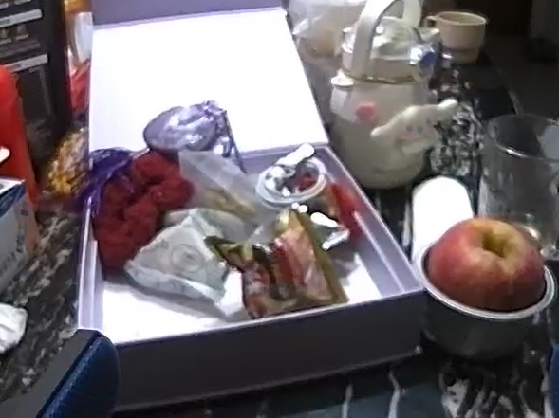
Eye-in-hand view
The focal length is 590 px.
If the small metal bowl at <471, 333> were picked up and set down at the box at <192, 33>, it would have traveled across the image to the left.
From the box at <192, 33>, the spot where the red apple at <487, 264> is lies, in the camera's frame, 25 cm to the right, 21 cm down and 27 cm back.
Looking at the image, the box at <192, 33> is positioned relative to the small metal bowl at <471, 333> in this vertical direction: up.
